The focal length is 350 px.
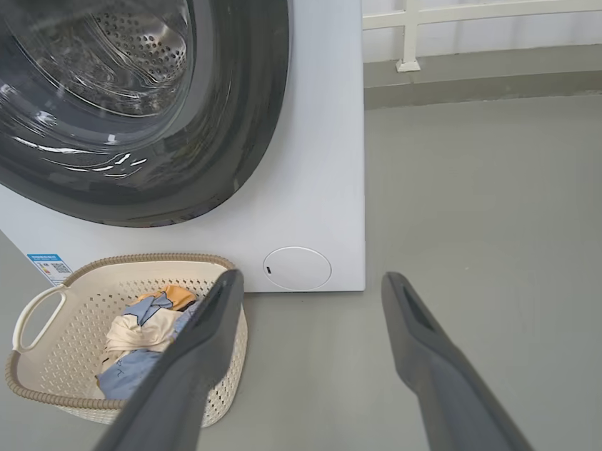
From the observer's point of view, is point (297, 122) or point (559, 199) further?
point (559, 199)

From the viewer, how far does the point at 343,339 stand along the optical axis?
21.86 inches

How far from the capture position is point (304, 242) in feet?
1.710

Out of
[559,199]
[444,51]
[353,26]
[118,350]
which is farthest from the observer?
[444,51]

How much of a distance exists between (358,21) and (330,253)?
12.33 inches

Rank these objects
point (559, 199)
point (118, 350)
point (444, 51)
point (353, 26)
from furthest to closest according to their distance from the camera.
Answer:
1. point (444, 51)
2. point (559, 199)
3. point (118, 350)
4. point (353, 26)

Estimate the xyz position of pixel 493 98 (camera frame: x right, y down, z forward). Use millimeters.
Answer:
(570, -376, 1031)

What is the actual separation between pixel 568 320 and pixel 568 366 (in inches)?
3.05

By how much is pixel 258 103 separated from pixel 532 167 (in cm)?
72.4

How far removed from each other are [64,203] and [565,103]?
119.9 cm

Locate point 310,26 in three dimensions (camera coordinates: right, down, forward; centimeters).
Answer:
(1.0, -18.8, 32.8)

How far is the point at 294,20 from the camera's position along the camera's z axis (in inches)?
12.84

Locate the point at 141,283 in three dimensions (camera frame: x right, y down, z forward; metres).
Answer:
(-0.256, 0.093, 0.566)

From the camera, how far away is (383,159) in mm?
894

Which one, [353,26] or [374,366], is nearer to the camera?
[353,26]

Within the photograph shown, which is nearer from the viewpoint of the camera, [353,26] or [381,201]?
[353,26]

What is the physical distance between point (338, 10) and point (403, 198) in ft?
1.691

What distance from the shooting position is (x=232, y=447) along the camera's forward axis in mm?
465

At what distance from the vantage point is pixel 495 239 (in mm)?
654

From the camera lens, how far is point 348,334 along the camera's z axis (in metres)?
0.560

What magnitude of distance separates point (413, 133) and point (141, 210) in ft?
2.556

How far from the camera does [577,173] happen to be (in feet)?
2.466

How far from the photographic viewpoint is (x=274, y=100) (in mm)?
342
